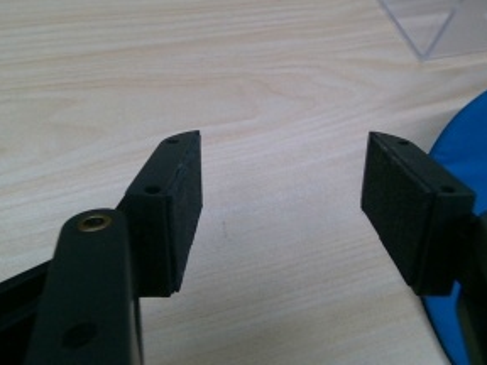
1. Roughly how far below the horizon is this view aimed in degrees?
62
